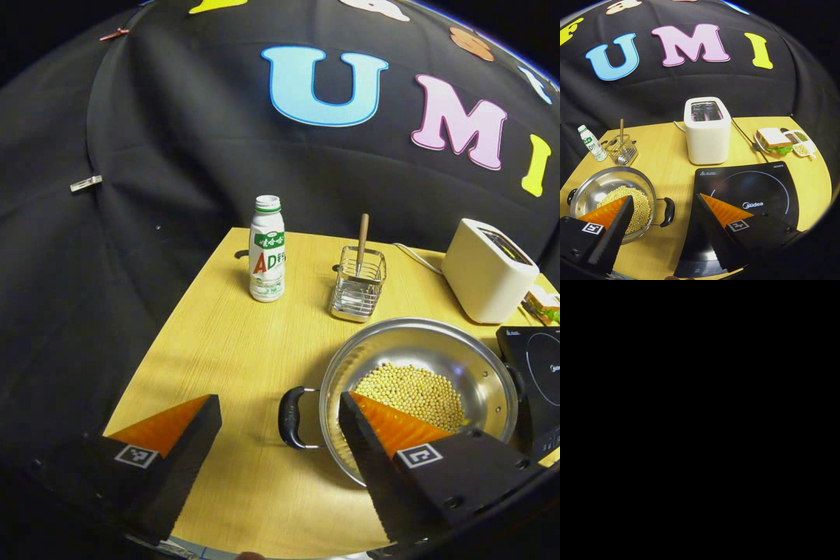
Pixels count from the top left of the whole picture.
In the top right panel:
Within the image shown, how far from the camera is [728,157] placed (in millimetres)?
436

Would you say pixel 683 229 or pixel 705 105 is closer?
pixel 683 229

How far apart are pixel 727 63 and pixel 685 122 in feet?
1.83

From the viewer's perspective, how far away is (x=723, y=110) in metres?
0.38

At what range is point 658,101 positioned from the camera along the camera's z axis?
2.330 ft

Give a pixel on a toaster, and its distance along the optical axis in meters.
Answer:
[706, 132], 0.326 meters

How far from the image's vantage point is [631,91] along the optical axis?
0.62 metres

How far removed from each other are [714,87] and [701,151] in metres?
0.51

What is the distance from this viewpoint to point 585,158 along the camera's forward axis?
0.46 meters

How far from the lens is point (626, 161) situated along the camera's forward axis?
41.1 cm

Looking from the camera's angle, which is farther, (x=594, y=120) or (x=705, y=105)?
(x=594, y=120)

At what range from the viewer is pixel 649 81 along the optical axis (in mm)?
619

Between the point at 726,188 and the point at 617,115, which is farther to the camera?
the point at 617,115

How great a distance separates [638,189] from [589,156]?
0.43m

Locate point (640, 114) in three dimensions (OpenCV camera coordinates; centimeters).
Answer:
(-37.9, -19.1, 74.2)

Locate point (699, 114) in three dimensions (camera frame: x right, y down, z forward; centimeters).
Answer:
(0.0, -8.5, 37.0)

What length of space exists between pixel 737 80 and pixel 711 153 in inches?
22.71

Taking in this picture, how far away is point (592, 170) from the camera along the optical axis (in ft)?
1.32

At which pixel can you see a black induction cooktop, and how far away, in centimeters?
(763, 182), 27.9 centimeters
